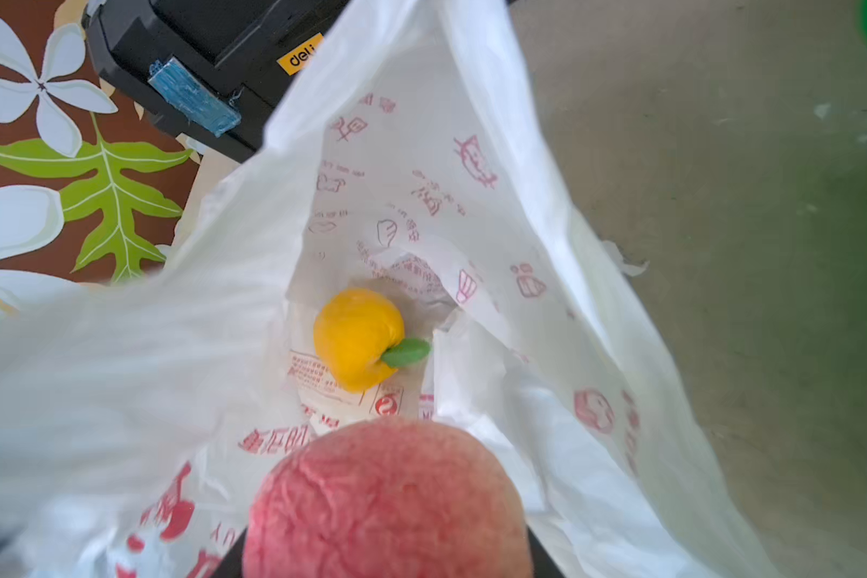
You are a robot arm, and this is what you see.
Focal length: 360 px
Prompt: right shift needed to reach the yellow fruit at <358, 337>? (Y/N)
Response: N.

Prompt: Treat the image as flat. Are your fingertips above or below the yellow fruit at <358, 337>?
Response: Below.

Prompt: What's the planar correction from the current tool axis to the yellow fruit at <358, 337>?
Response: 0.016 m to the left and 0.030 m down.

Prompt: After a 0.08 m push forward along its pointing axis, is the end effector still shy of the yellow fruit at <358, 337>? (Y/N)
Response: Y.

